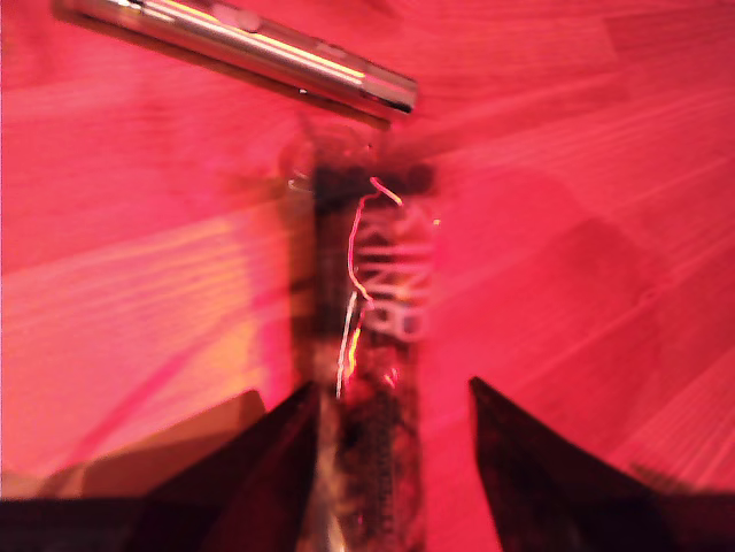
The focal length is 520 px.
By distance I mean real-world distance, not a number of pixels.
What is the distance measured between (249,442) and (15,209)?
96mm

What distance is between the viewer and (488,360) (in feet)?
0.67

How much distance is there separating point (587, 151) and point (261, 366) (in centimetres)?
19.4

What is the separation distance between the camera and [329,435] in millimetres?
149

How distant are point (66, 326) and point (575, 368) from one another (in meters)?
0.19

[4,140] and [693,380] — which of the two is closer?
[4,140]

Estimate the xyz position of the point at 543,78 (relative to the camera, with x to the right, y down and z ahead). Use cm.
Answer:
(7.9, -10.1, 25.3)

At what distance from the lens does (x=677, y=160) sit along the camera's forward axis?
0.30 meters

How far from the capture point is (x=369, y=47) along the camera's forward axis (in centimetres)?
20.5

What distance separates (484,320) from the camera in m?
0.21

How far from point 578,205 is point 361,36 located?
4.95 inches

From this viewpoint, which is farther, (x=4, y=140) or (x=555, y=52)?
(x=555, y=52)

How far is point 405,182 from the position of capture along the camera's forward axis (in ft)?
0.66

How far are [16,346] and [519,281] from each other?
0.577 feet

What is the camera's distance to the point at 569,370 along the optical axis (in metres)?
0.22

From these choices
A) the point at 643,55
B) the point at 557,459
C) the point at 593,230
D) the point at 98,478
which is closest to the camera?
the point at 557,459

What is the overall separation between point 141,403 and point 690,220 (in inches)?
11.42

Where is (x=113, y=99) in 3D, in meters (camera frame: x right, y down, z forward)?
(-0.079, -0.055, 0.155)

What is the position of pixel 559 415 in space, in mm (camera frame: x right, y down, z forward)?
(75, 54, 217)

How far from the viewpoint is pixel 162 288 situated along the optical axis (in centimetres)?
15.1

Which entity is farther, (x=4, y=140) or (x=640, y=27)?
(x=640, y=27)

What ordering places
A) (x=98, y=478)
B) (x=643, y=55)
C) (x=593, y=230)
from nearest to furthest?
(x=98, y=478), (x=593, y=230), (x=643, y=55)

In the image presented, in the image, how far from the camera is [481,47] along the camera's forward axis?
0.775ft
